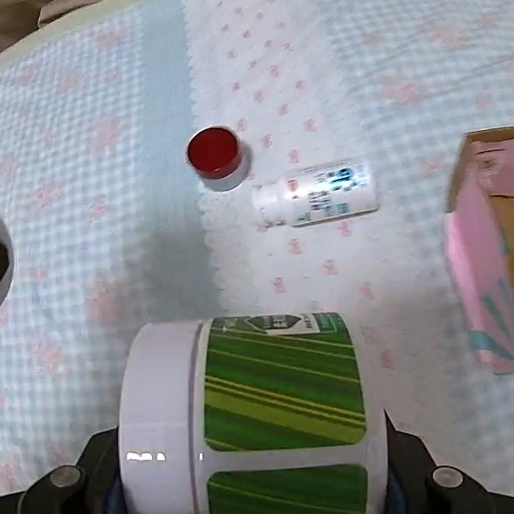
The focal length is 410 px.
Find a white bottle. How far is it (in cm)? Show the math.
Pixel: (320, 193)
Edges: (254, 206), (375, 183)
Size in pixels = sqrt((375 - 254)^2 + (206 - 183)^2) = 123 px
Real size ≈ 10.3 cm
Depth = focal length * real size / size in pixels = 410 * 10.3 / 123 = 34.3 cm
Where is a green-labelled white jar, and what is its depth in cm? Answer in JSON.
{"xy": [253, 423], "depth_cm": 7.9}
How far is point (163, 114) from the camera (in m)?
0.440
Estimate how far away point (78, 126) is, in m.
0.471
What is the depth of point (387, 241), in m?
0.344
